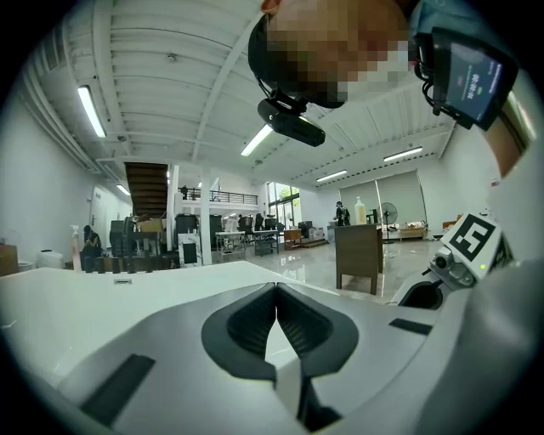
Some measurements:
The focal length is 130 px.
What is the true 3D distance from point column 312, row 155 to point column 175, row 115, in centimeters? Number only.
347.8
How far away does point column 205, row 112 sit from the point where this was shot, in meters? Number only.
1.625
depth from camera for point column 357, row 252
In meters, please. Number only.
1.232
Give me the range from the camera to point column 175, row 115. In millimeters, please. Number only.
1607
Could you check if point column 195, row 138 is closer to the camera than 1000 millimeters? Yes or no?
no
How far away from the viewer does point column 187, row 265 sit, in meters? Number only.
2.262
